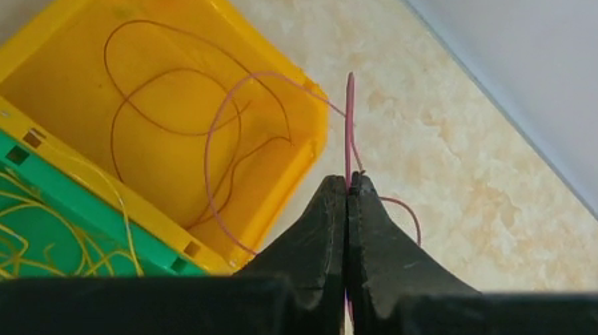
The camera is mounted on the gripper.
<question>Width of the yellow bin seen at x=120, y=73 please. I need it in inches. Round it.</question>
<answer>~5 in</answer>
